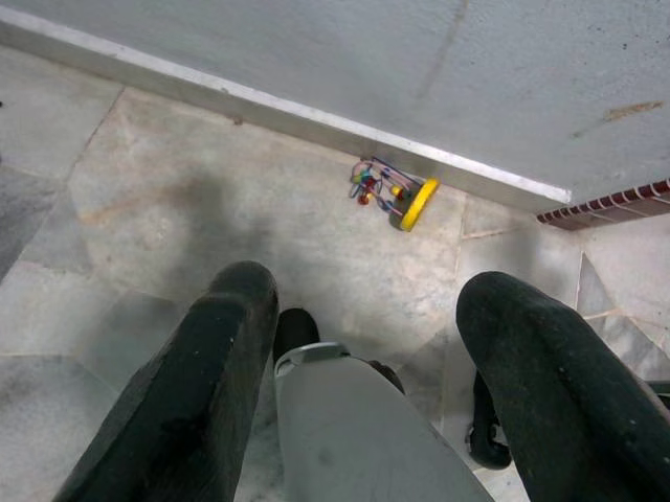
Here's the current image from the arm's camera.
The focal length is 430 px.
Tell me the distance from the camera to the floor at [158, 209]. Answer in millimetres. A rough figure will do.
624 mm or so.
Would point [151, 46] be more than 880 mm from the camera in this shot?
no
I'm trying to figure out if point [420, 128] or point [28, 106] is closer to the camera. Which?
Closer: point [420, 128]
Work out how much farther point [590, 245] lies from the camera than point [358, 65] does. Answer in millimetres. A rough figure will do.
248 mm.
